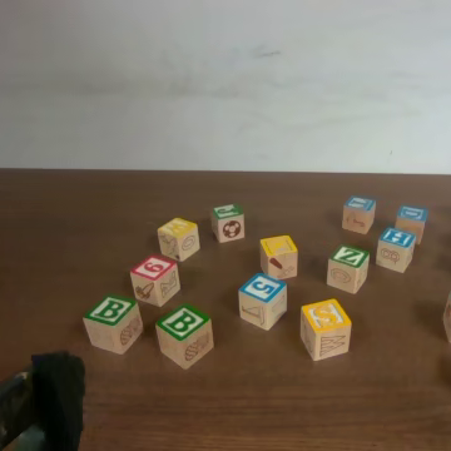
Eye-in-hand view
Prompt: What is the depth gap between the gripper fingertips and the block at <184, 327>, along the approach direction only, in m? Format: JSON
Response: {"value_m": 0.166}

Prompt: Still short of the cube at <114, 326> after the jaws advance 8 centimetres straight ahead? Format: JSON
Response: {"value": true}

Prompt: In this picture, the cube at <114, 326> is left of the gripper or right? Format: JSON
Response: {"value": "left"}

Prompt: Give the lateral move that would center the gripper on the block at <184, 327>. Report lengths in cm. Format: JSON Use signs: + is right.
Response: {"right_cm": -7.3}

